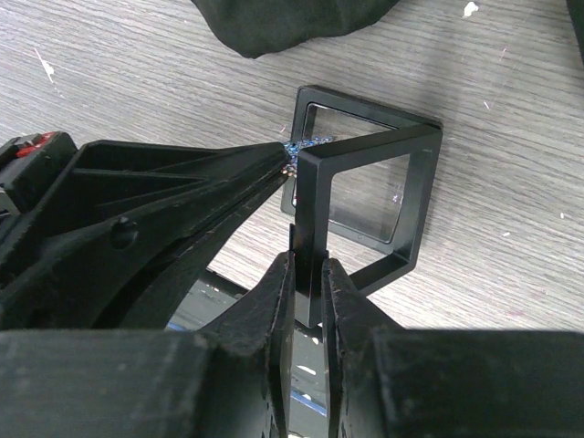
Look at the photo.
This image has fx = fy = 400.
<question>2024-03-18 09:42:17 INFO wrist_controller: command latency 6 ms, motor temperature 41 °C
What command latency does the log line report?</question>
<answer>6 ms</answer>
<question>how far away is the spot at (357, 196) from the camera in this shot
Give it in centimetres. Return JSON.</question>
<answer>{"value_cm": 20.5}</answer>
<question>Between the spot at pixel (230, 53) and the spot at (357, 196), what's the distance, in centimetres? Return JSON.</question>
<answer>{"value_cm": 10.1}</answer>
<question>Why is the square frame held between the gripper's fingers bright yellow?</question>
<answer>The frame held by the gripper is black, not bright yellow.</answer>
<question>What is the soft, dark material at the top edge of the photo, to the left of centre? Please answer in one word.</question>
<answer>Fabric</answer>
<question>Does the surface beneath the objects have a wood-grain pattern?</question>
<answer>Yes, it does.</answer>
